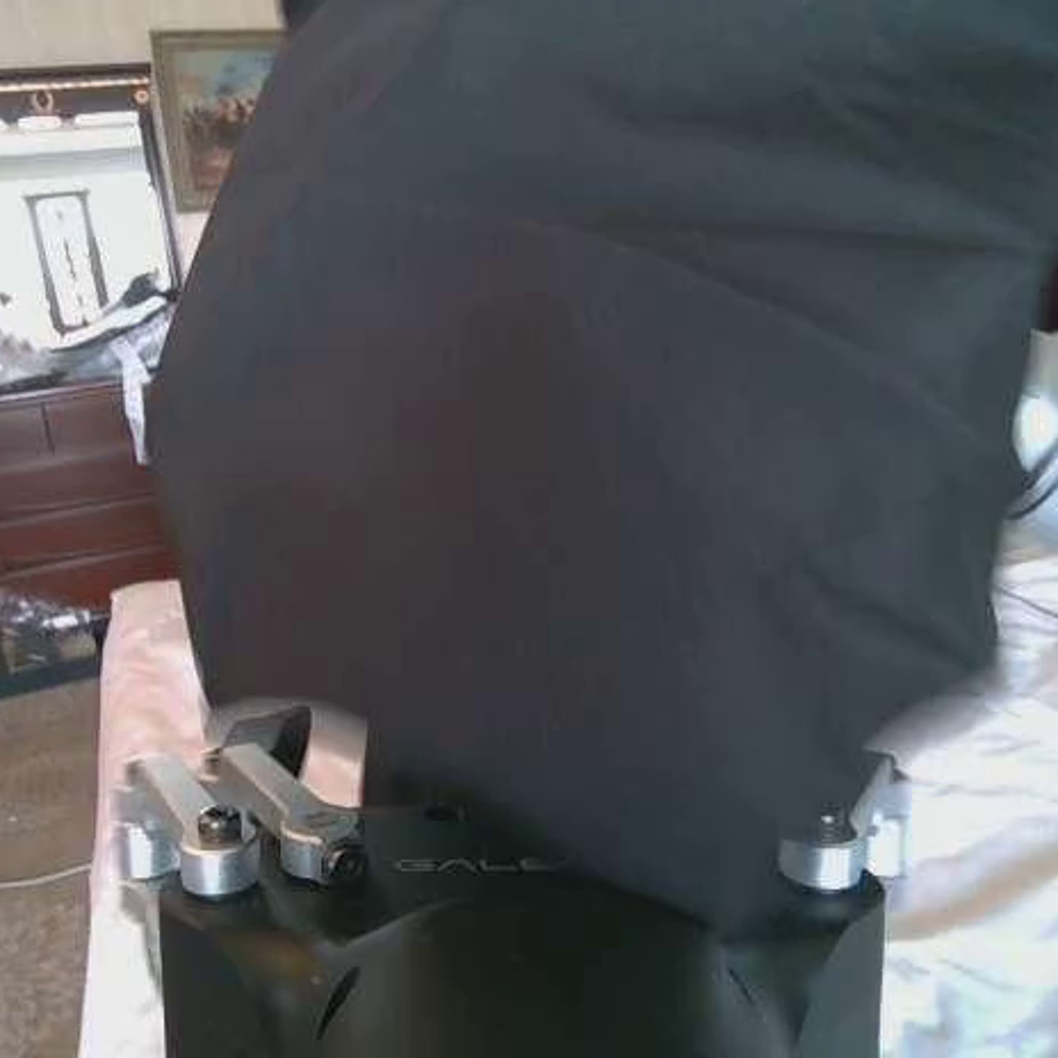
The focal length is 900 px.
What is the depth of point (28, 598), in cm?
300.4
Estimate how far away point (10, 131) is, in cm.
303.2
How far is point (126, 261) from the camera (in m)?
3.257
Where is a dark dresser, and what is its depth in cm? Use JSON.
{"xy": [39, 489], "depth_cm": 293.6}
